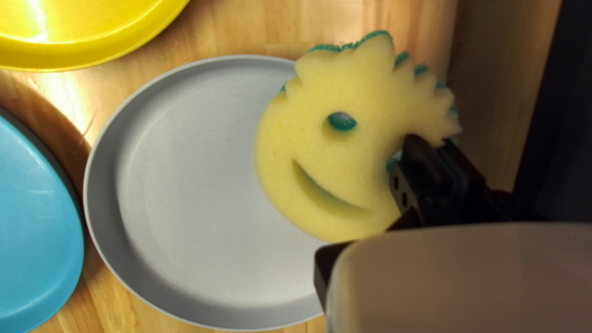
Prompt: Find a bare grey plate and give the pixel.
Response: (191, 191)

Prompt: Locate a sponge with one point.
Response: (320, 151)

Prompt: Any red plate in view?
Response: No.

